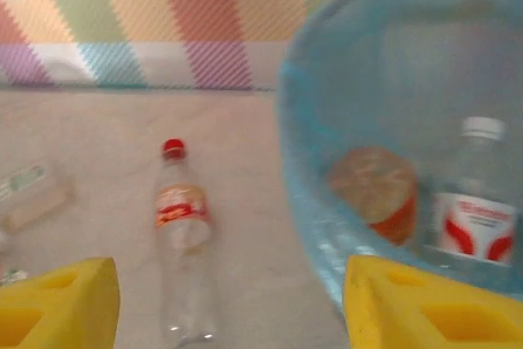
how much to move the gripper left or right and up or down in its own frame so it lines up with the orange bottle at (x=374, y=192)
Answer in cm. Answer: To line the gripper up with the orange bottle at (x=374, y=192) in its own frame, it should move 9.8 centimeters right and 11.2 centimeters down.
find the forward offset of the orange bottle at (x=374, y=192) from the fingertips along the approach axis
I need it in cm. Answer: Approximately 17.9 centimeters.
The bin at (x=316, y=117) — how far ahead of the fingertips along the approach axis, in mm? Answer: Estimated 194 millimeters.
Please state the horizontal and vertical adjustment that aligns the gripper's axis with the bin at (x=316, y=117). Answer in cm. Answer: The in-plane displacement from the gripper axis to the bin at (x=316, y=117) amounts to 5.8 centimeters right and 6.4 centimeters down.
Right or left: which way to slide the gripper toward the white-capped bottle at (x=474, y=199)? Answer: I'd say right.
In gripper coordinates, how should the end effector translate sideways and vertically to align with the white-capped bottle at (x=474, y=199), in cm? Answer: It's 20.6 centimeters right and 16.3 centimeters down in the gripper's frame.
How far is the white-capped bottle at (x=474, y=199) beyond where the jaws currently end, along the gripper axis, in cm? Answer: Estimated 23.9 centimeters.
